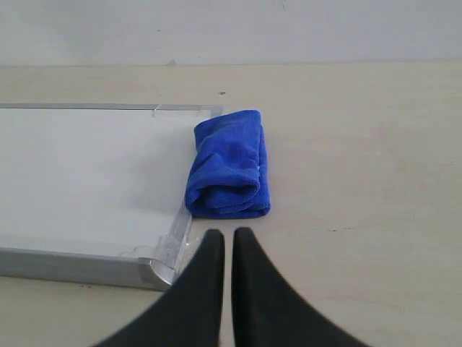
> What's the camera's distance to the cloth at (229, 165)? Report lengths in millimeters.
The cloth at (229, 165) lies at roughly 374mm from the camera.
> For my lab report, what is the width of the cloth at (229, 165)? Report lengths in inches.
For the cloth at (229, 165), the width is 3.4in.
